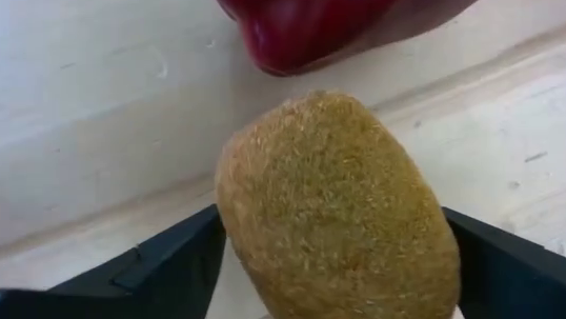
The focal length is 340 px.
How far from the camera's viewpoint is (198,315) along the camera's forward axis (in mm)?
87

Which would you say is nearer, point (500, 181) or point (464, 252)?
point (464, 252)

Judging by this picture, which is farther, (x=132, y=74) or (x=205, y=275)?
(x=132, y=74)

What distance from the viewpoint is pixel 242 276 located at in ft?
0.396

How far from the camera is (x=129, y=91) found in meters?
0.116

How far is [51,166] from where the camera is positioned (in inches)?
4.52

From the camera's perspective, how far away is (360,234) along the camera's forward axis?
0.075m

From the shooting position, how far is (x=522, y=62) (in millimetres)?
127

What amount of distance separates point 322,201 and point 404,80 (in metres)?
0.071

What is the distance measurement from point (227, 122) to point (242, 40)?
29 millimetres

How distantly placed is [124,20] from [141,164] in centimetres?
4.8

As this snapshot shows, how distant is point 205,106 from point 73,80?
0.143 feet

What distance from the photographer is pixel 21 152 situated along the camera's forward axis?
114 mm

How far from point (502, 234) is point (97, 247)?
12.2 cm

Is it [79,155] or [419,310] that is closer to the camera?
[419,310]

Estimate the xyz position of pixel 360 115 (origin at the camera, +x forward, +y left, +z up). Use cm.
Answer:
(8.2, -1.9, 1.1)

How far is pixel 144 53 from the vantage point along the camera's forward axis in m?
0.116

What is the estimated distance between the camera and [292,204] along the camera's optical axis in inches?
3.00

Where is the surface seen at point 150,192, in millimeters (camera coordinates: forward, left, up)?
(117, 45, -11)

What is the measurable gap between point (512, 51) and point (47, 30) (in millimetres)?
166

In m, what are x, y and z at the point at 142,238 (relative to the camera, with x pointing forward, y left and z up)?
(0.118, 0.048, -0.027)
